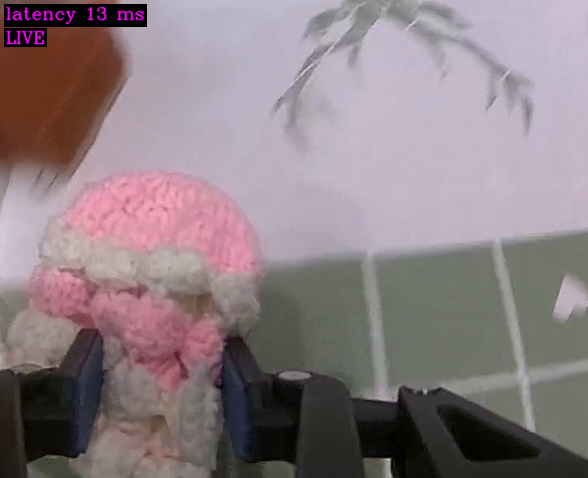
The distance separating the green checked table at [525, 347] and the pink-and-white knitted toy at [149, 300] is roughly 4.9 in.
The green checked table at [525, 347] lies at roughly 7.2 in from the camera.
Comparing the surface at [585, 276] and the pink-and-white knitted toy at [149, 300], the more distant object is the surface at [585, 276].
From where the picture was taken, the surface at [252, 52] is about 9.8 in away.
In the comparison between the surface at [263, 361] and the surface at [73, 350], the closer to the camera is the surface at [73, 350].
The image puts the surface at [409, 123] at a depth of 8.9 in.
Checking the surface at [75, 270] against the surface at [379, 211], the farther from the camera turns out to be the surface at [379, 211].
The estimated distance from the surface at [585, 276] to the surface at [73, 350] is 6.7 in.
